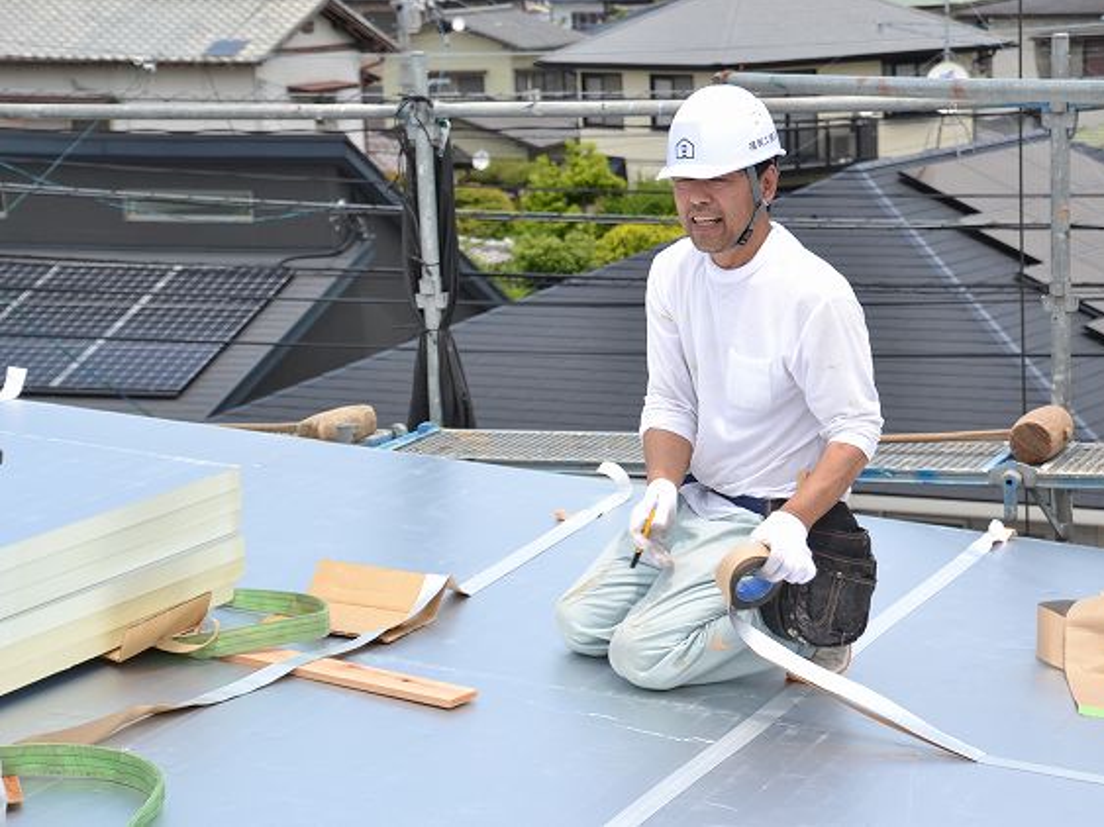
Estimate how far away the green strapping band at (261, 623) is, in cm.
391.8
